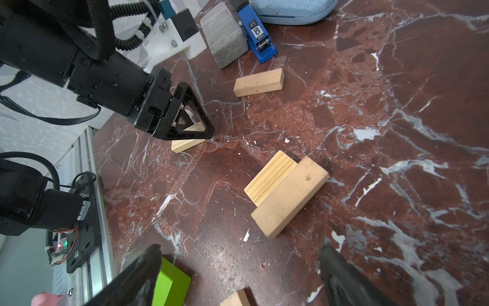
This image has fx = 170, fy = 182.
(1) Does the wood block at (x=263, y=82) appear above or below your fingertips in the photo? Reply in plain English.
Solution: The wood block at (x=263, y=82) appears above the fingertips in the photo.
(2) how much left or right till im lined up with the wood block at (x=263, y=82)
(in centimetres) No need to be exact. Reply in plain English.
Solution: Lining my fingers up with the wood block at (x=263, y=82) takes a sideways move of 4cm right.
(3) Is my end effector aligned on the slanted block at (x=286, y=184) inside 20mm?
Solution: No.
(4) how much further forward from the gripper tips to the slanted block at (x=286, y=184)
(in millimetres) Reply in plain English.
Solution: The along-axis distance from the fingertips to the slanted block at (x=286, y=184) works out to 70mm.
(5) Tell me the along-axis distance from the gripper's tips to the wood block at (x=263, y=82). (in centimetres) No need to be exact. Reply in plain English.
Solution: The approach-axis offset between the TCP and the wood block at (x=263, y=82) is 20cm.
